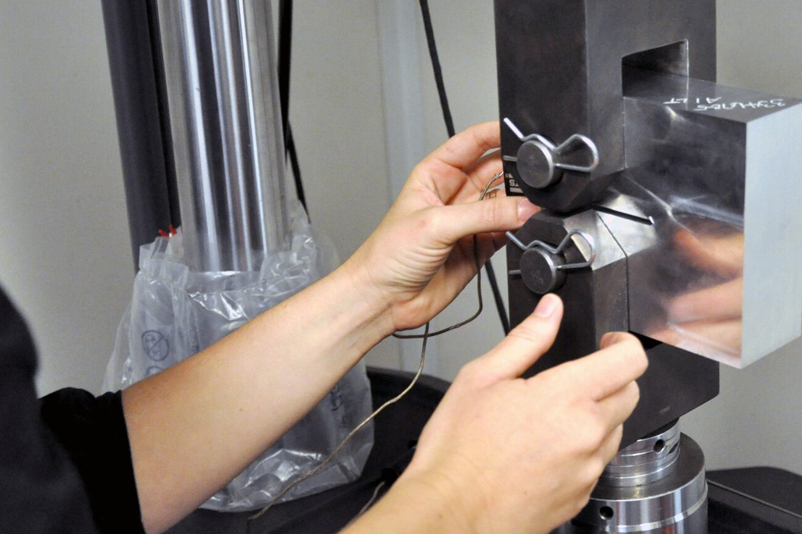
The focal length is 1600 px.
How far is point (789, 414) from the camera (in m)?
1.59
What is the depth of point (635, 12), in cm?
100.4
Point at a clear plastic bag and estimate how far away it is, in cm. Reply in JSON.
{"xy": [218, 313], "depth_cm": 128.2}
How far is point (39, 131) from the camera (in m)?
1.55
